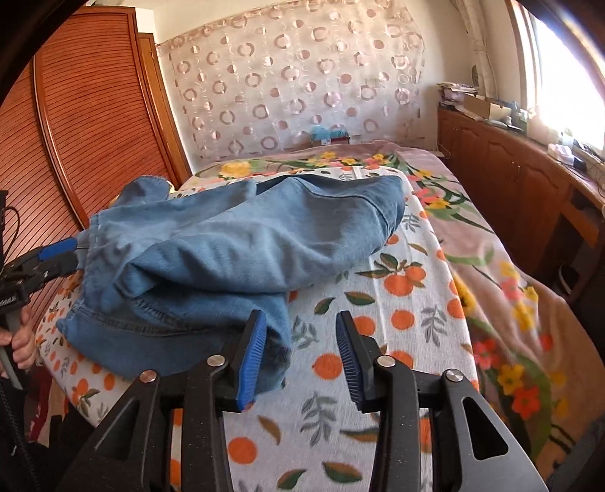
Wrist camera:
Question: Which has the larger depth value, the orange-print bedspread at [397, 303] or pixel [367, 273]?
Answer: pixel [367, 273]

